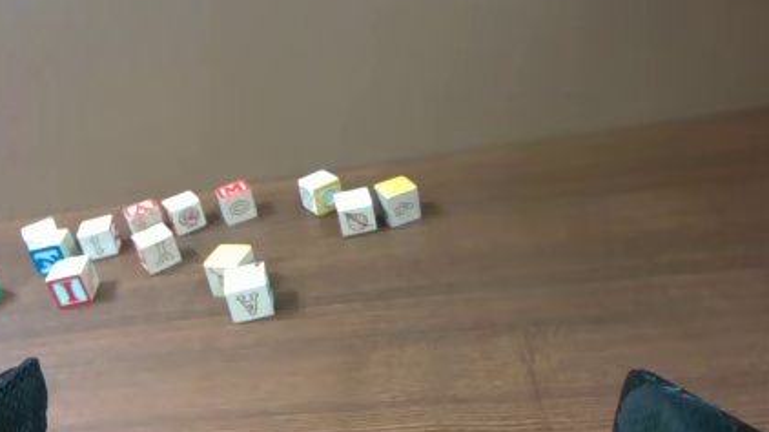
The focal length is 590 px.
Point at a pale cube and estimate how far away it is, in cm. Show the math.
Position in the image: (246, 279)
Opposite edges: (242, 265), (253, 320)
Apparent span = sqrt((253 - 242)**2 + (320 - 265)**2) = 56 px
Real span ~ 4.1 cm
Distance from the camera = focal length * real span / apparent span = 590 * 4.1 / 56 = 43.2 cm
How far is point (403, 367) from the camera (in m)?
0.359
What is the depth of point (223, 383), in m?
0.375
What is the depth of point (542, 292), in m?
0.397
